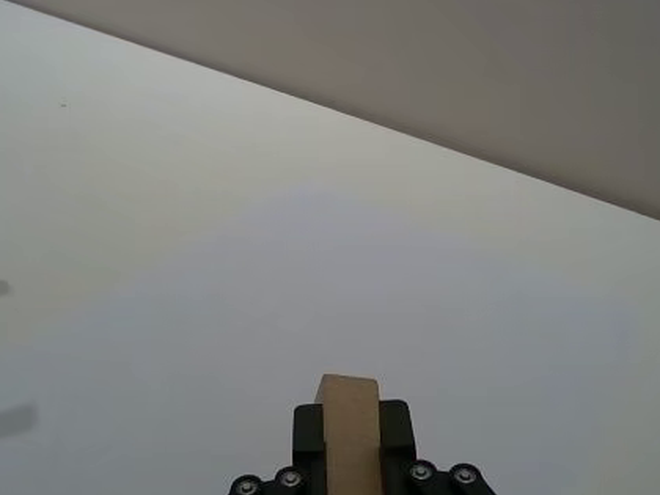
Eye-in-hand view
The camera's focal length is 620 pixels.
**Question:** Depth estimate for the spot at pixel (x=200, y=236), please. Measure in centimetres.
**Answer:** 34 cm

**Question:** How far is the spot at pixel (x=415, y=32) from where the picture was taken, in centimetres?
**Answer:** 46 cm

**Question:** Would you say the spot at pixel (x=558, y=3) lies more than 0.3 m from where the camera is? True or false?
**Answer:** true

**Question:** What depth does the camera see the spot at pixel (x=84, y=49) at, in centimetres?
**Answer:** 55 cm

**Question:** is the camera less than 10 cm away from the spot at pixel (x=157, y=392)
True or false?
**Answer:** false

